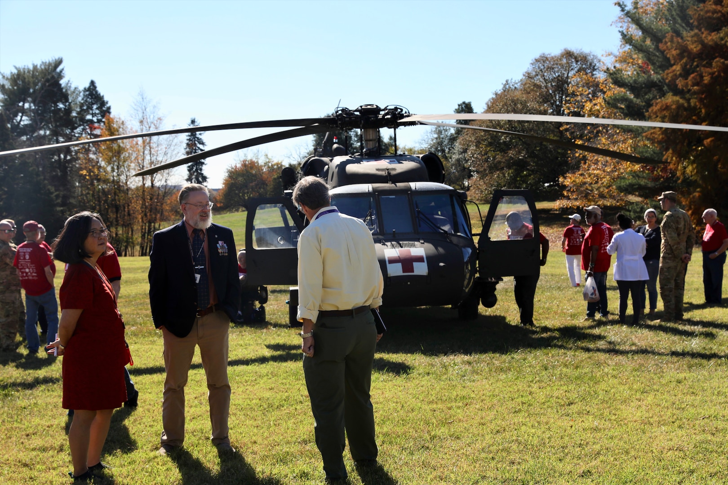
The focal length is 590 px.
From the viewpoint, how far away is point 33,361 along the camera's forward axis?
306 inches

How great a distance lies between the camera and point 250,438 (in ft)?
15.2

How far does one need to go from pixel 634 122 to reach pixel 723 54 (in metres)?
18.3

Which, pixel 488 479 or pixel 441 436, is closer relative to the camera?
pixel 488 479

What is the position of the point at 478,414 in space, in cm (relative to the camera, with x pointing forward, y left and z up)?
(504, -98, -147)

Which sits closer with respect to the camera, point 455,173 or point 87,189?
point 87,189

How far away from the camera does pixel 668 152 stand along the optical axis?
2167cm

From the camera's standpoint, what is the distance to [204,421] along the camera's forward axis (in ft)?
16.6

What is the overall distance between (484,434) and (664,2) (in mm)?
27416

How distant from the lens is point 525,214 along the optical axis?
27.6ft

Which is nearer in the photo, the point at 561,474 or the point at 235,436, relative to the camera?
the point at 561,474

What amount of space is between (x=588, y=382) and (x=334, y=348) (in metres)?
3.39

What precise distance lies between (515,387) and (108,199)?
43.5m

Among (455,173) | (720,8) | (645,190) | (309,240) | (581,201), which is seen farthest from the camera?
(455,173)

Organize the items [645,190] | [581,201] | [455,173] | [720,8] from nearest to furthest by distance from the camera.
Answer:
[720,8]
[645,190]
[581,201]
[455,173]

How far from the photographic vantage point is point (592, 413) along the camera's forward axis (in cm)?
497

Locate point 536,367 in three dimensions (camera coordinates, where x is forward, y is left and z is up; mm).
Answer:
(6465, -1892, -1369)

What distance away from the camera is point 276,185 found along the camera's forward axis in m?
61.3

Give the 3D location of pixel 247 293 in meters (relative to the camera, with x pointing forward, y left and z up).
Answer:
(9.92, 1.96, -0.85)

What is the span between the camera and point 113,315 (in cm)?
380

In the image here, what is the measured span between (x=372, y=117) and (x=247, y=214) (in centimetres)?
225

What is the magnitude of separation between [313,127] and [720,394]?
5.57m

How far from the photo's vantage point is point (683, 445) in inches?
166
